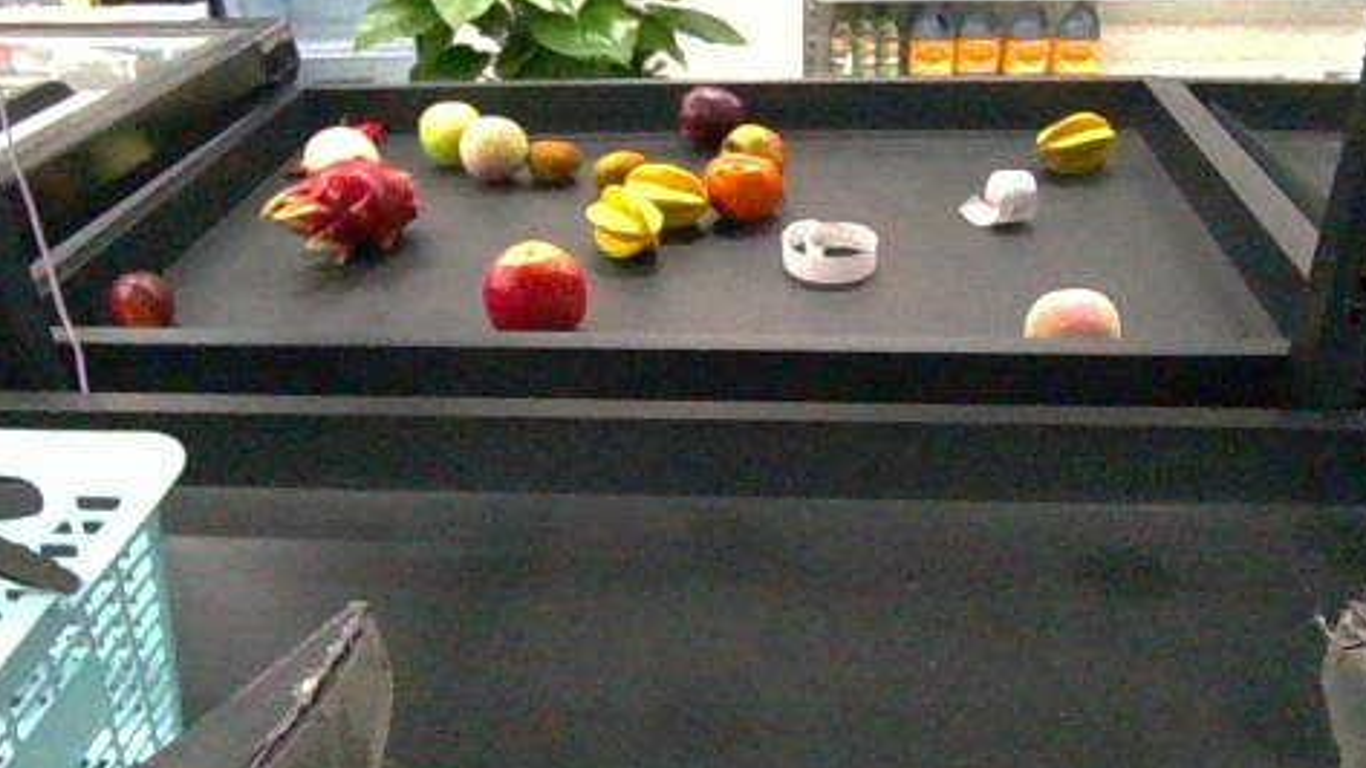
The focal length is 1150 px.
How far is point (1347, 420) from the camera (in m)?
0.808
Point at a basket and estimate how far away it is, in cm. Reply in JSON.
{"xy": [1, 700], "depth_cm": 45.3}
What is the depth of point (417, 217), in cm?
130.8
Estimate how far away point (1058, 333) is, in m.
0.993
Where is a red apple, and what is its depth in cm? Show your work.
Position in the image: (535, 290)
Edges: (483, 287), (583, 282)
Apparent size = sqrt((583 - 483)**2 + (287 - 282)**2) = 100 px
Real size ~ 9.1 cm
Depth = focal length * real size / apparent size = 1150 * 9.1 / 100 = 104.7 cm
